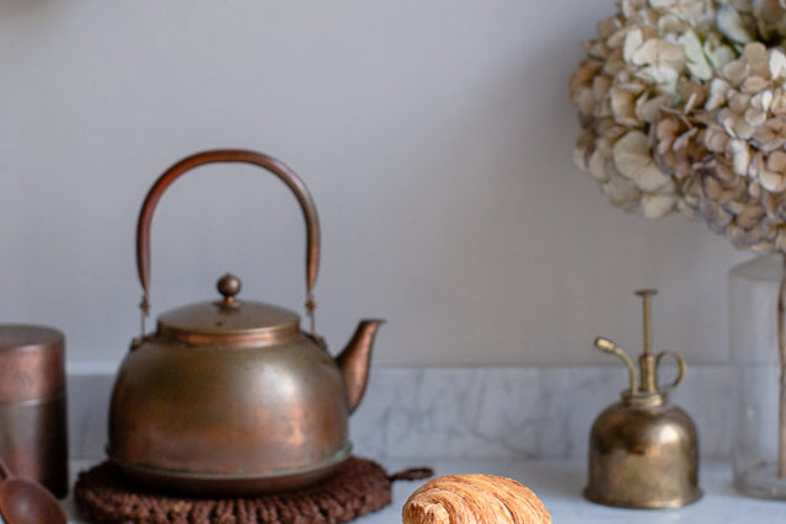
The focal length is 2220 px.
For a 0.091 m opening, is the copper tea kettle near (235,379) narrow enough? Yes or no? -> No
In the actual world, the woven rattan trivet near (235,511) is how far from the wooden spoon near (14,490)? Answer in m. Leave out the unit. -> 0.15
Measure longest side of the copper tea kettle near (235,379). Answer in m. Leave out the unit. -> 0.23
